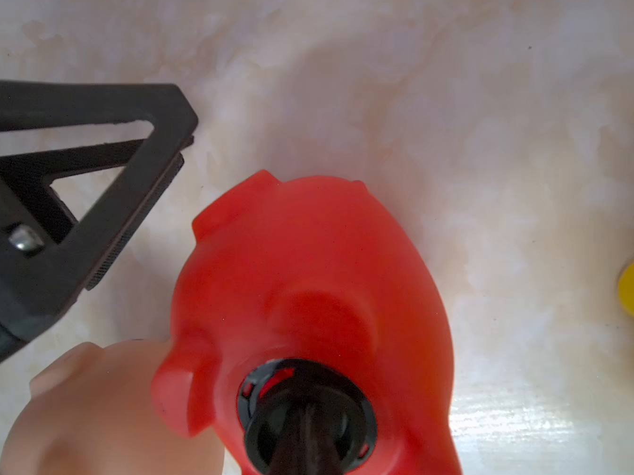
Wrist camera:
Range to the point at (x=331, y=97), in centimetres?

18.1 centimetres.

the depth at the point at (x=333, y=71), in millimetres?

179 millimetres.

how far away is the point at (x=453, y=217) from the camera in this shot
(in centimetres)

16.7 centimetres.

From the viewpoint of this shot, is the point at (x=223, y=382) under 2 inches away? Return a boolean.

False

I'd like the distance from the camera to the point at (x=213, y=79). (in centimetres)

20.3 centimetres.

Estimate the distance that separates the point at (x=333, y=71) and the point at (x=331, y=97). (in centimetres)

1.3 centimetres.

